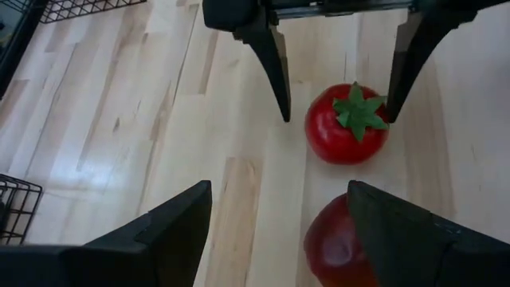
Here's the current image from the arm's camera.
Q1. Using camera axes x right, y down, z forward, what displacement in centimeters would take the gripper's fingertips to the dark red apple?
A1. 4.3, 5.1, 6.6

